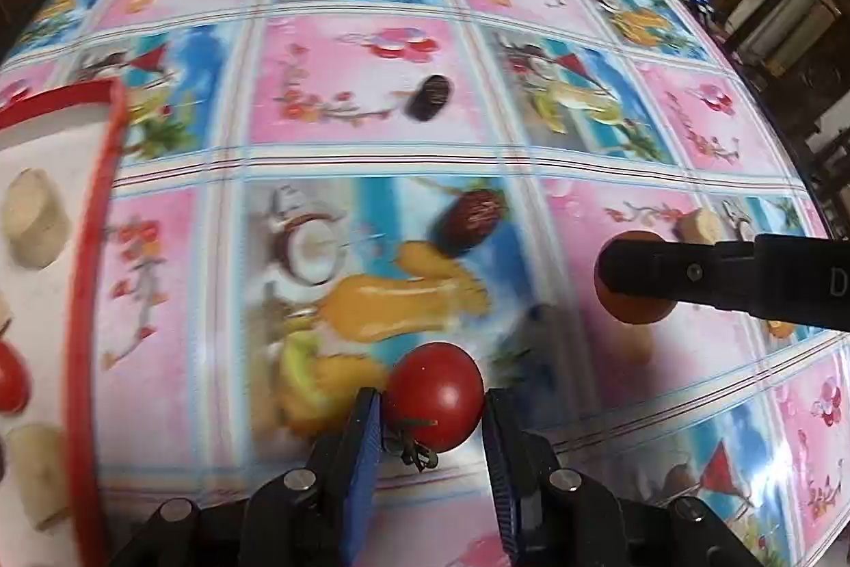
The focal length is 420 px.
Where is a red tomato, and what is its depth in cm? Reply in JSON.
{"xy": [435, 382], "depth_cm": 11.2}
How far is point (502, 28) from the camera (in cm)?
26.5
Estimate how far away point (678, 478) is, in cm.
16.5
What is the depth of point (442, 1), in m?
0.265
